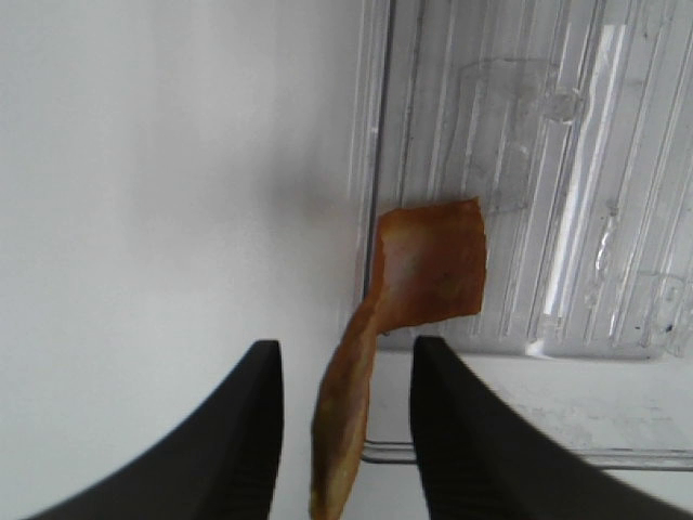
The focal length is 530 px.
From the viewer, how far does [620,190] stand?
0.612 feet

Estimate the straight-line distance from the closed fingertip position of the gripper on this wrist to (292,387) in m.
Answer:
0.089

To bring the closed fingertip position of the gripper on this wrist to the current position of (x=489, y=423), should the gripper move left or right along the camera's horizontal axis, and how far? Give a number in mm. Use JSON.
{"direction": "right", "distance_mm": 23}

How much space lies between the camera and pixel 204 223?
0.595ft

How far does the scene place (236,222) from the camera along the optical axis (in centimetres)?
18.2

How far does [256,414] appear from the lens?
0.350 feet

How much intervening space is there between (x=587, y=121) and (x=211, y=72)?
0.123 metres

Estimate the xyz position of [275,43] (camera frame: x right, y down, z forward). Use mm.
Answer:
(-21, -59, 165)

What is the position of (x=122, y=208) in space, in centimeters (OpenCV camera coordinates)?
(-7.3, -0.9, 17.8)

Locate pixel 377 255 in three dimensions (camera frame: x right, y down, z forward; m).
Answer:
(0.012, 0.007, 0.188)

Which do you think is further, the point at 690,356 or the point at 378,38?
the point at 690,356

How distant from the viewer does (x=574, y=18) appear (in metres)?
0.168

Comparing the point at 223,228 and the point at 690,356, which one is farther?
the point at 690,356

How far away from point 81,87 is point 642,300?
207 mm

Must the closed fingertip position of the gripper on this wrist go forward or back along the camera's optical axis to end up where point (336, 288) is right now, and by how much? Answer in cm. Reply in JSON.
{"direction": "forward", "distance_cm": 7.1}

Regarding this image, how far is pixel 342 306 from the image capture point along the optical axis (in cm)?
19.4

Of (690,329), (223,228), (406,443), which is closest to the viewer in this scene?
(406,443)

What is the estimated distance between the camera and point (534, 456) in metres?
0.073

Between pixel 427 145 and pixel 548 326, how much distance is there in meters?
0.084

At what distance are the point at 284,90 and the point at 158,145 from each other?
4.4 centimetres

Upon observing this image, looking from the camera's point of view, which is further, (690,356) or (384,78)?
(690,356)

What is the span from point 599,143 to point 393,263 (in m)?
0.080

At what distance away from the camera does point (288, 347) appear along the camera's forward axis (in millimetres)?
198

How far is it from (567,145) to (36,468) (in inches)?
8.99

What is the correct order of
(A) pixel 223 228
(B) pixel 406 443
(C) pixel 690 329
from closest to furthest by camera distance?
(B) pixel 406 443
(A) pixel 223 228
(C) pixel 690 329

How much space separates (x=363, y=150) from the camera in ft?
0.581

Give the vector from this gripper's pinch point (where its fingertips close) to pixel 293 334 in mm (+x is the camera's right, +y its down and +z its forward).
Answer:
(-19, 4, 76)
